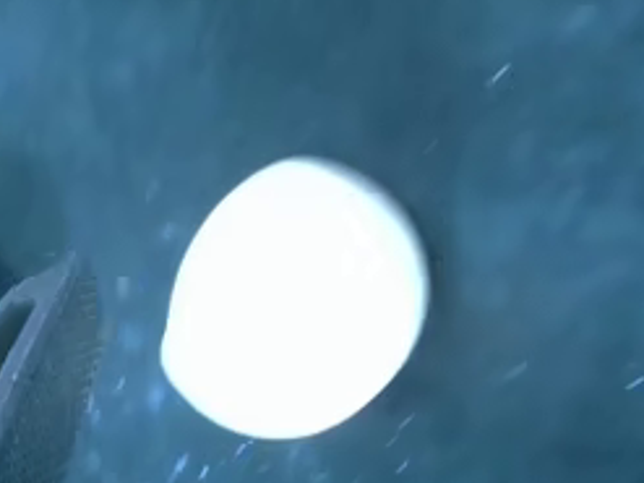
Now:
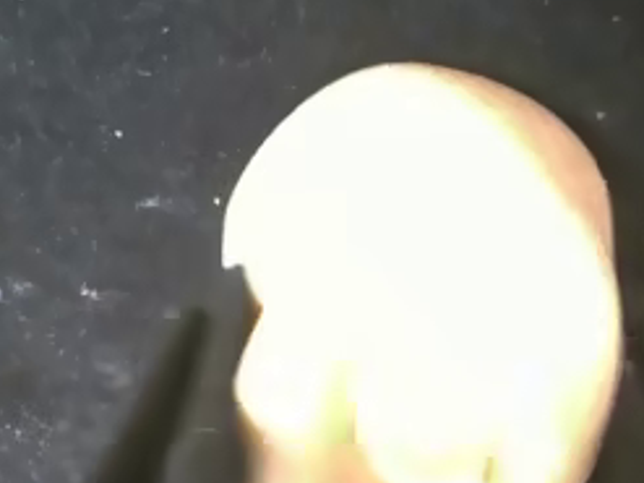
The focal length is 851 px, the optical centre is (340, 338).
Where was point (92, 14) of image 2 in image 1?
[147, 123]
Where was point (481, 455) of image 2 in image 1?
[319, 353]
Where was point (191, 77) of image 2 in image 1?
[194, 159]
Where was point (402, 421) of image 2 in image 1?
[281, 333]
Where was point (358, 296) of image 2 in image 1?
[263, 265]
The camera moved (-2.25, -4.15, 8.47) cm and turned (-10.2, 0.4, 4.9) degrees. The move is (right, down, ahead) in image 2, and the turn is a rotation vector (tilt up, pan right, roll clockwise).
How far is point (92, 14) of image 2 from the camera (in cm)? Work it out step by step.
Match in image 1: (147, 123)
Lens distortion: small
Without the rotation = (147, 123) rotated by (10.2, -0.4, -4.9) degrees = (103, -29)
Disparity in y = -29 − 14 = -43 px
Pixels from centre = -29 − 338 = -367 px
Depth = (focal length × move down − pixels from centre × move ahead) ÷ disparity = (851 × (-4.15) − (-367) × 8.47) ÷ (-43) = (-3531.65 − (-3108.49)) ÷ (-43) = -423.16 ÷ (-43) = 9.8 cm
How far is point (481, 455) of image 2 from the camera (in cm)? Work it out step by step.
Match in image 1: (319, 353)
Lens distortion: small
Without the rotation = (319, 353) rotated by (10.2, -0.4, -4.9) degrees = (308, 203)
Disparity in y = 203 − 455 = -252 px
Pixels from centre = 203 − 338 = -135 px
Depth = (focal length × move down − pixels from centre × move ahead) ÷ disparity = (851 × (-4.15) − (-135) × 8.47) ÷ (-252) = (-3531.65 − (-1143.45)) ÷ (-252) = -2388.2 ÷ (-252) = 9.5 cm
